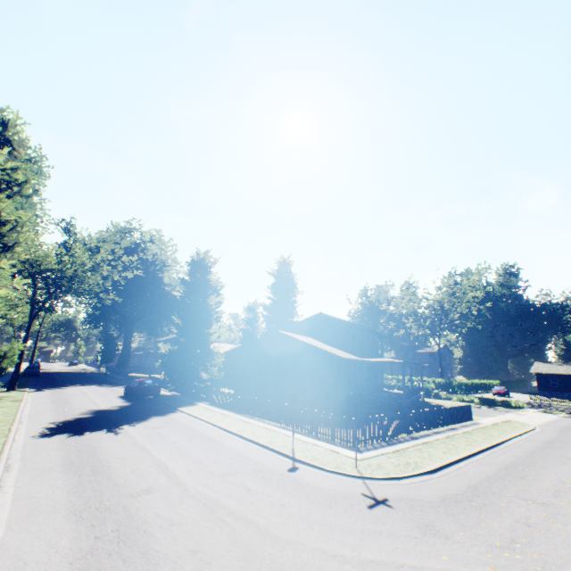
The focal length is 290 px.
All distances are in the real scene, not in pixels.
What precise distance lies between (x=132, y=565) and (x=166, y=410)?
16935 millimetres

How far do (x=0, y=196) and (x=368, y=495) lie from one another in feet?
68.2

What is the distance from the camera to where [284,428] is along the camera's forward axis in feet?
53.5

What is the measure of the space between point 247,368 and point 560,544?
23844 mm

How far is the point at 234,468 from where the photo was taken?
10.1 meters

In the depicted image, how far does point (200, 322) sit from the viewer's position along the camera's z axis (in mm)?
30219

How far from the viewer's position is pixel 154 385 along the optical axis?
83.9 ft

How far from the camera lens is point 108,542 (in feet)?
18.9

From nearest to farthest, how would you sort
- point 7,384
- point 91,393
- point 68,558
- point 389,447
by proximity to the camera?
point 68,558
point 389,447
point 91,393
point 7,384

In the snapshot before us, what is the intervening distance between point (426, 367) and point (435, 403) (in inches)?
1648

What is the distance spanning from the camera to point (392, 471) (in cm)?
1031

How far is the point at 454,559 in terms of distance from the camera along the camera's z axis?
5.76 metres

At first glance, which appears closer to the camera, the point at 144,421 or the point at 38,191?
the point at 144,421

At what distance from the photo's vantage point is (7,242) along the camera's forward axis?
14.2 m

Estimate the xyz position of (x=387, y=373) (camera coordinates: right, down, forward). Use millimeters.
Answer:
(28178, 24240, 78750)

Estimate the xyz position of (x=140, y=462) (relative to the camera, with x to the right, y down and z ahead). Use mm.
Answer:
(-5193, 6344, 10227)

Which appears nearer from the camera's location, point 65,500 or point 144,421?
point 65,500

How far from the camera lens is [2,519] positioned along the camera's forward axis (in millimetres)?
6406

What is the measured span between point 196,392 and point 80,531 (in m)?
22.1

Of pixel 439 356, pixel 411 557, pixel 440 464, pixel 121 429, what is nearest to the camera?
pixel 411 557

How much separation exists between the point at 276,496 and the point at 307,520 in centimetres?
144

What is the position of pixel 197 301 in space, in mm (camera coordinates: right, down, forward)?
(-9210, 1636, 29922)

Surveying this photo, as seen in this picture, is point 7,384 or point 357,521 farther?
point 7,384
